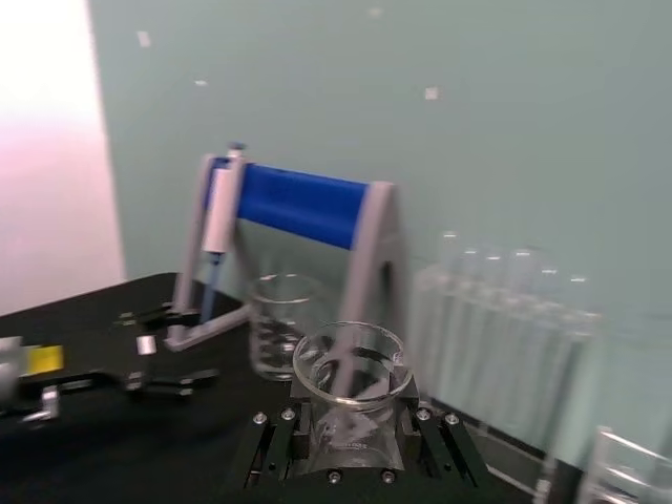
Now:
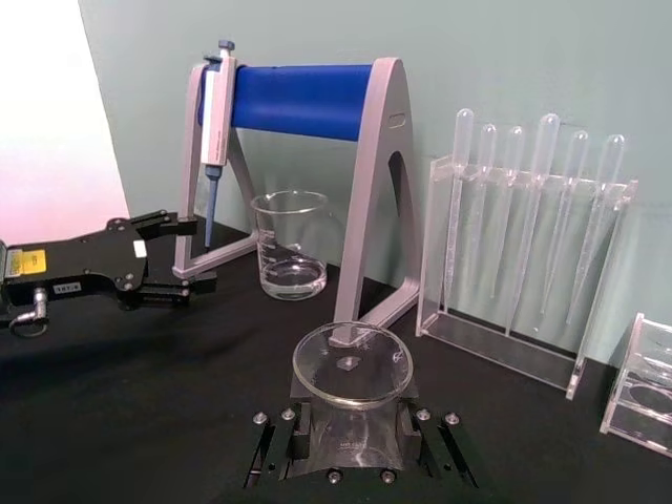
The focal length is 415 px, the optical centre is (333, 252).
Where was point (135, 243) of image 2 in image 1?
[140, 338]
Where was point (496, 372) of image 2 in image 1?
hidden
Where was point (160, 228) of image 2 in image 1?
[164, 320]
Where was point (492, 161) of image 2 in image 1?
[472, 280]
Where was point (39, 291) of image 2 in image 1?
[51, 389]
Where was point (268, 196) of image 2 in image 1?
[265, 278]
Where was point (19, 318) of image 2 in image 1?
[30, 417]
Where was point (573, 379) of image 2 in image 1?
[541, 486]
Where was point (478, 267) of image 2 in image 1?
[457, 364]
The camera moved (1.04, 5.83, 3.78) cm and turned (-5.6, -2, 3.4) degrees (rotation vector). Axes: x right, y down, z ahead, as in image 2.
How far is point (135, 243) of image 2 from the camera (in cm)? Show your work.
In image 1: (140, 338)
Lens distortion: small
Without the rotation = (140, 338) rotated by (5.6, 2, -3.4) degrees = (164, 306)
Disparity in y = 306 − 243 = 63 px
Pixels from centre = 306 − 252 = 54 px
Depth = (focal length × move down − pixels from centre × move ahead) / disparity = (415 × 5.83 − 54 × 3.78) / 63 = (2419.45 − 204.12) / 63 = 2215.33 / 63 = 35.2 cm
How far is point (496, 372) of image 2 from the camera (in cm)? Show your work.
In image 1: hidden, so can't triangulate
Estimated depth ≈ 38.5 cm
